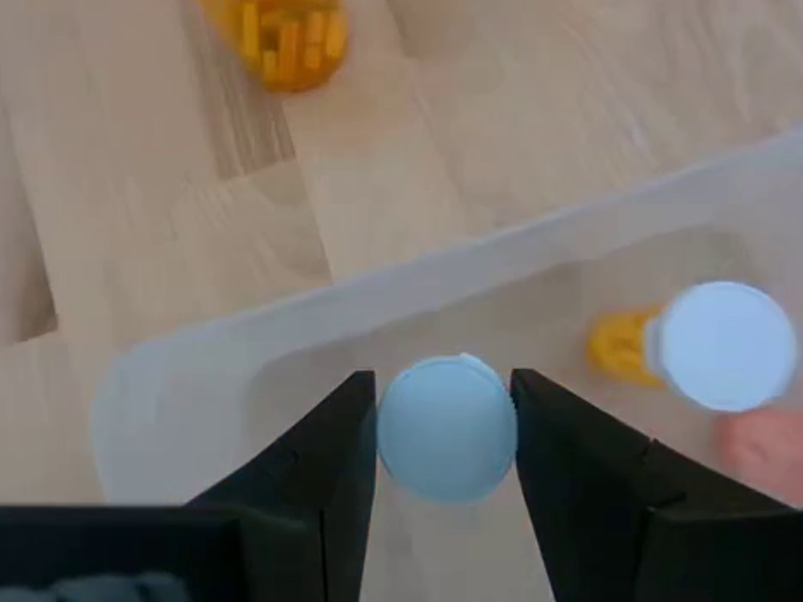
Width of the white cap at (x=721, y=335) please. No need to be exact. 3cm
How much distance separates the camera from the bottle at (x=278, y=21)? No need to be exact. 17cm
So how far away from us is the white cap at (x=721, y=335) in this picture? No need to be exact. 11cm
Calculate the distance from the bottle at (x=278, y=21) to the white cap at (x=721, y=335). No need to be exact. 15cm
